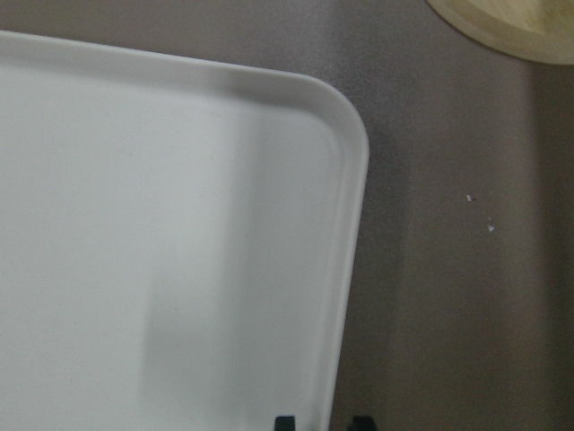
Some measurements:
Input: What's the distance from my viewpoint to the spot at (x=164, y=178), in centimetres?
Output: 18 centimetres.
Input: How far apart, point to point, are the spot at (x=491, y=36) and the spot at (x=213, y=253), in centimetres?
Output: 16 centimetres.
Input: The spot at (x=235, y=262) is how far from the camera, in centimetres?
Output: 17 centimetres.
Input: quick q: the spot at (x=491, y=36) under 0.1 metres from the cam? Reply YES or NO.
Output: NO.
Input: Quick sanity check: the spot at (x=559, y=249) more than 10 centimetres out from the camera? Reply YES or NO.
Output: YES.
